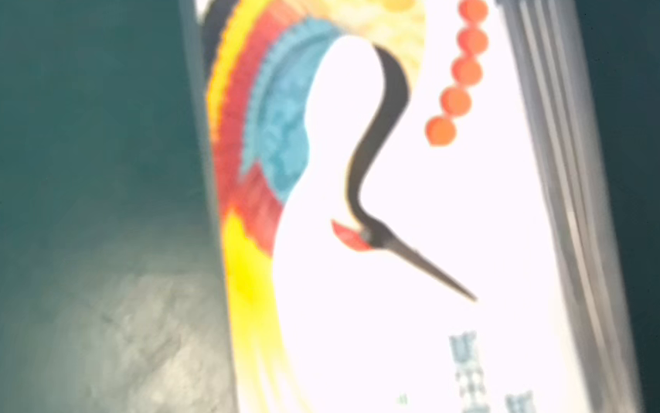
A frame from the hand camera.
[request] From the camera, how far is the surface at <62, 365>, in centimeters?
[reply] 14.7cm.
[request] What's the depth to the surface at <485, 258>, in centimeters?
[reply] 5.8cm.
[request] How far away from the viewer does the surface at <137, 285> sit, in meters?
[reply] 0.142m.
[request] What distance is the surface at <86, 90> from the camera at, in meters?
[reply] 0.151m.
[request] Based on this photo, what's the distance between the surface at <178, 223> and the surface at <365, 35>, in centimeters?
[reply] 8.6cm.
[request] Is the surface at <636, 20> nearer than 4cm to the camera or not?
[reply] No.
